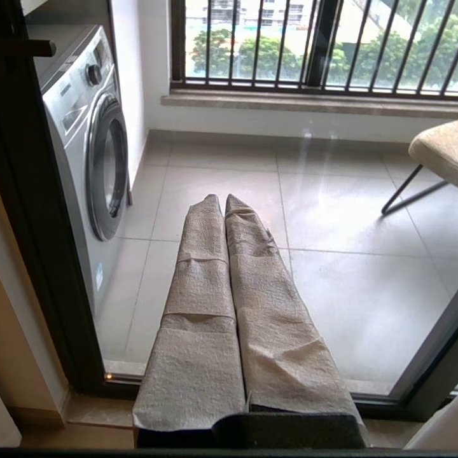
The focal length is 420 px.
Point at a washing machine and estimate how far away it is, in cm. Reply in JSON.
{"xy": [74, 74], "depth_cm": 104.8}
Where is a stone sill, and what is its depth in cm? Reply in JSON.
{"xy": [184, 97], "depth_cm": 209.1}
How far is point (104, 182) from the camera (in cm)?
124.0
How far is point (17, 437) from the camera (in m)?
1.09
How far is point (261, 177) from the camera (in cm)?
200.1
